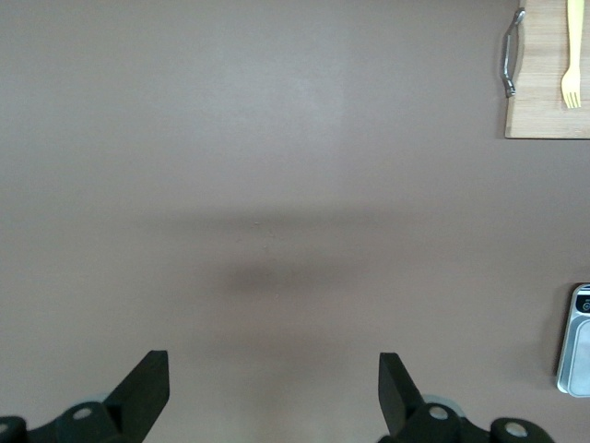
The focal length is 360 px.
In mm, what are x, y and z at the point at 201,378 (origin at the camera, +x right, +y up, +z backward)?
(-168, -267, -620)

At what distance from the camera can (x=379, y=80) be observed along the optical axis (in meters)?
0.52

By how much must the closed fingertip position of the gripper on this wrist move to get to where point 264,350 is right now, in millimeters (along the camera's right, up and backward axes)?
(-48, -152, -448)

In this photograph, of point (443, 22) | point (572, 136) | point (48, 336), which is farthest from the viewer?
point (48, 336)

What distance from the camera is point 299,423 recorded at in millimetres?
647

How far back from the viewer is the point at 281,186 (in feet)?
1.81

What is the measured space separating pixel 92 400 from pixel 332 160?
58.4cm

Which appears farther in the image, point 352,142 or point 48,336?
point 48,336

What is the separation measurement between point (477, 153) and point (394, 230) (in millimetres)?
175

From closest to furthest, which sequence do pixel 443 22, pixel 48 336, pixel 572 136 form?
pixel 443 22
pixel 572 136
pixel 48 336

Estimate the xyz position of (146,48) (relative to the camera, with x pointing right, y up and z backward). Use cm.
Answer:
(-21.5, 25.1, -50.2)

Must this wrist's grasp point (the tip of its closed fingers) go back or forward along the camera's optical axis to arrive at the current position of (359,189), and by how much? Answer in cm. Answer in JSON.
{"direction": "forward", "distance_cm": 39.3}

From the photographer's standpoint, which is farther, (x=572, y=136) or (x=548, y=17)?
(x=572, y=136)

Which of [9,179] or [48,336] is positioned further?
[48,336]

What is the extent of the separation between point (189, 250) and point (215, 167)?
0.14 meters

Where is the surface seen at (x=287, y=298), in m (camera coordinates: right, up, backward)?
(-0.018, -0.121, -0.592)

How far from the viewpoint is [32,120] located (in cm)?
51.8

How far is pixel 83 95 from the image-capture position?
20.19 inches

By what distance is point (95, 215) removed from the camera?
0.55 m

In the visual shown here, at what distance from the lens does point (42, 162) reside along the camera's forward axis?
20.93 inches

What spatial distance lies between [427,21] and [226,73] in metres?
0.30

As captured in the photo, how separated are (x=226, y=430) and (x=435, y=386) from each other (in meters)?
0.39

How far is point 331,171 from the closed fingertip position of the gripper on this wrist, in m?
0.42

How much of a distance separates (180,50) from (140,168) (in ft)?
0.59

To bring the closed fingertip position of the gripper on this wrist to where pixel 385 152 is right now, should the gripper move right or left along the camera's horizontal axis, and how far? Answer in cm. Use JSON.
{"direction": "right", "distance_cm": 14.5}

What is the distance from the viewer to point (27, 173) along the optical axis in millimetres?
534

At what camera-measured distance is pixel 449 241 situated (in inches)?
22.89
